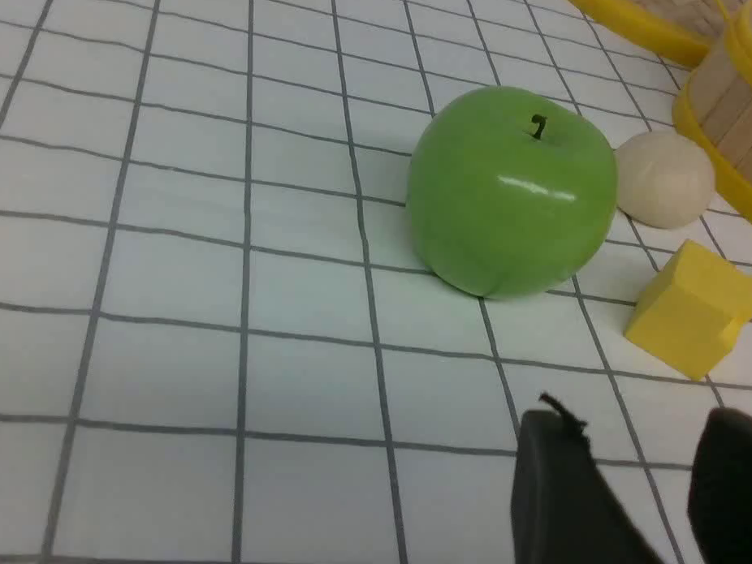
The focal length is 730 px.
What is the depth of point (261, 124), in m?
0.322
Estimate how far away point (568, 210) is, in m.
0.246
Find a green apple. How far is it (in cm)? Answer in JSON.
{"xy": [512, 191], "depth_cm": 24.2}
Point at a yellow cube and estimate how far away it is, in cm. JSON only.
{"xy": [691, 307], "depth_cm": 27.9}
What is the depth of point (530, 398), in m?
0.257
